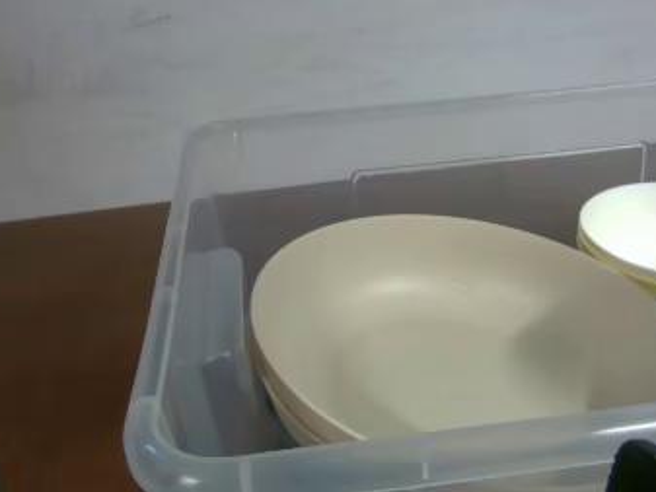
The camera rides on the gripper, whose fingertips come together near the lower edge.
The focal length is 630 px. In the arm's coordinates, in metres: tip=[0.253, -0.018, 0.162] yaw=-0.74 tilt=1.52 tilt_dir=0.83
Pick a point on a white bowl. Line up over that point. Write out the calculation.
White bowl: pixel (438, 321)
Spot straight below the gripper: below the image
Gap right in the image: about 0.063 m
Gap up in the image: about 0.232 m
Image right, in the arm's axes = (cos(yaw), sin(yaw)) = (cos(-0.74), sin(-0.74)) = (0.738, -0.674)
Image up, in the arm's axes = (-sin(yaw), cos(yaw)) = (0.674, 0.738)
Move = gap right * image right + gap up * image up = 0.063 * (0.738, -0.674) + 0.232 * (0.674, 0.738) = (0.203, 0.129) m
Target = tip + move = (0.253, -0.018) + (0.203, 0.129) = (0.456, 0.111) m
Distance to move = sqrt(0.203^2 + 0.129^2) = 0.241 m
Lined up already (within 0.02 m)? 0.241 >= 0.02, so no
